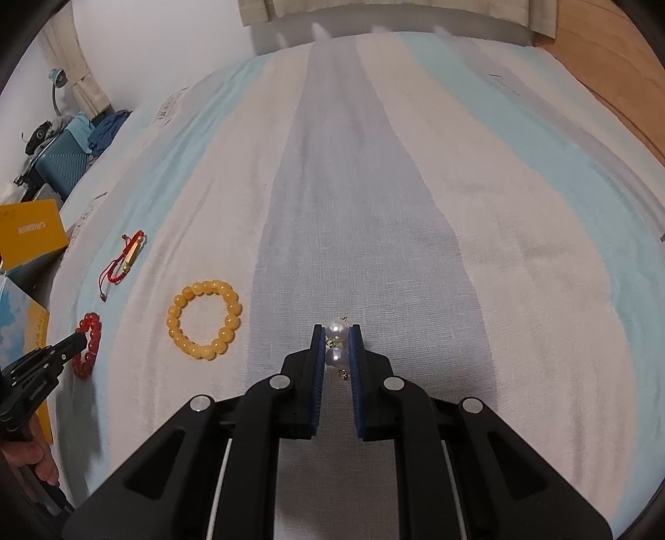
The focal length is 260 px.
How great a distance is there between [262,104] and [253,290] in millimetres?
431

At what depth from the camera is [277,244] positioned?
19.5 cm

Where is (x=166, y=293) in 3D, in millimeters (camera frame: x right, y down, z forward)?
(-150, 20, 185)

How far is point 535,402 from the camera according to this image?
0.105 metres

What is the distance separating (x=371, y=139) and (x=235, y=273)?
0.212 metres

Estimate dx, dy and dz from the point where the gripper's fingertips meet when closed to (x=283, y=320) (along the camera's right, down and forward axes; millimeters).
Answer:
(-37, -5, 30)

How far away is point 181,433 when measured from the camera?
4.9 cm

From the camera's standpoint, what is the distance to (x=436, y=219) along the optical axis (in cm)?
18.7

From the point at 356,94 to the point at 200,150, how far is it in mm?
285

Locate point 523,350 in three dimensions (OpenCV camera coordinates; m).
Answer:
(0.114, 0.050, 0.123)

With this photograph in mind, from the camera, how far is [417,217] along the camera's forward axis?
191mm

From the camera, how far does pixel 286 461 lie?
11.2 centimetres

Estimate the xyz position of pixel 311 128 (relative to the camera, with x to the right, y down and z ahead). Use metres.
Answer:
(-0.038, -0.194, 0.310)

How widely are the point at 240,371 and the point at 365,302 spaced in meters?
0.091

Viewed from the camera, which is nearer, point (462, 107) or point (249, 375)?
point (249, 375)

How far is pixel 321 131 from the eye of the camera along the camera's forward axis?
0.300 m

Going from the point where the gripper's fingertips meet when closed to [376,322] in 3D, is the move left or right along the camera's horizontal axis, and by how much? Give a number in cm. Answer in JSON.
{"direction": "right", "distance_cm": 2.1}

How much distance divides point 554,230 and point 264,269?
24.4cm

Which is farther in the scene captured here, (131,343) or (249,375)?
(131,343)

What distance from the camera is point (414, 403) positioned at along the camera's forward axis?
2.55 inches

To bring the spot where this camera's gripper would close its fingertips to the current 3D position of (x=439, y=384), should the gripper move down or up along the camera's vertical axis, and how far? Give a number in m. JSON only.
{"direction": "down", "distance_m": 0.027}

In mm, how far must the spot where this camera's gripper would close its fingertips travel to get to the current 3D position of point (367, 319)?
29

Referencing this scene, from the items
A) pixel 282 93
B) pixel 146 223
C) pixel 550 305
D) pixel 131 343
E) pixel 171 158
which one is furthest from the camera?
pixel 282 93

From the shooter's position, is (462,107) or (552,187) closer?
(552,187)

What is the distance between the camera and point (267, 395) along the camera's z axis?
68mm

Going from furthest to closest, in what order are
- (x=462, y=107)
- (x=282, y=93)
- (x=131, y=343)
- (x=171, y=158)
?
(x=282, y=93), (x=171, y=158), (x=462, y=107), (x=131, y=343)

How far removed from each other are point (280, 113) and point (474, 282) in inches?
15.66
